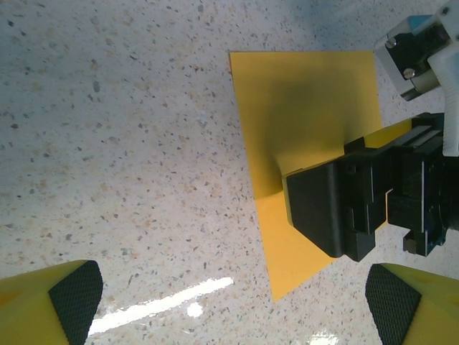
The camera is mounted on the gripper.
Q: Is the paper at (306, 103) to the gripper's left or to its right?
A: Right.
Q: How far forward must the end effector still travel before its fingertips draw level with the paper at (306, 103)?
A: Around 0.170 m.
